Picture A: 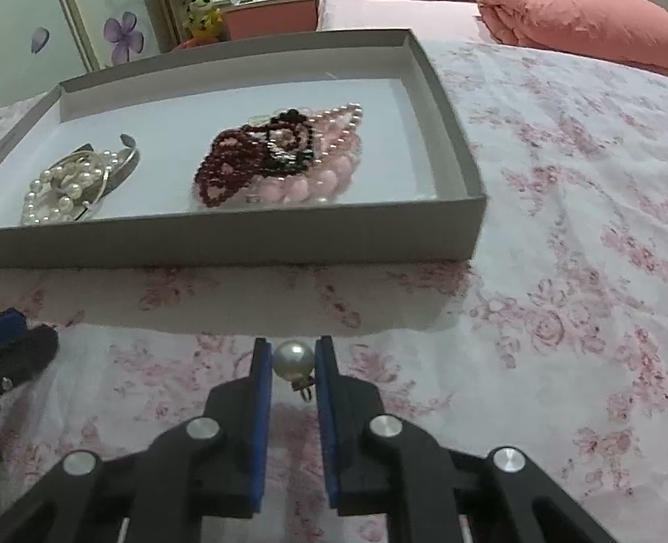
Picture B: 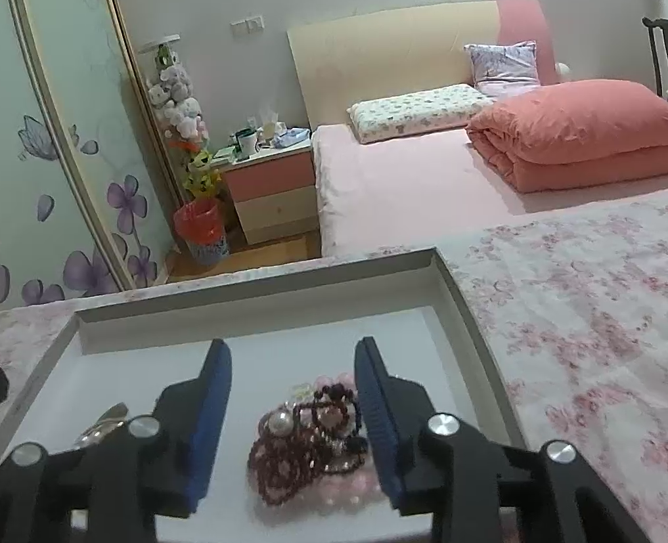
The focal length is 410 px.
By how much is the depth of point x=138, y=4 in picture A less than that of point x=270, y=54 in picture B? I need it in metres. 0.410 m.
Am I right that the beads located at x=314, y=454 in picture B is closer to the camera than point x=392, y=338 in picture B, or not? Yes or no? Yes.
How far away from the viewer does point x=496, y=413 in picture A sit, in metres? Approximately 0.125 m.
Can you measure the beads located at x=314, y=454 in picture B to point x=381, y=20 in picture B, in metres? Approximately 2.147 m.
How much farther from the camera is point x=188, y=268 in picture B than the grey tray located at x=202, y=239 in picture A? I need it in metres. 1.890 m.
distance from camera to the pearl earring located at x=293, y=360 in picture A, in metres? Approximately 0.119 m.
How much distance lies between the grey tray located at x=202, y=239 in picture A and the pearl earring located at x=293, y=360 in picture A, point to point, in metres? Approximately 0.069 m.
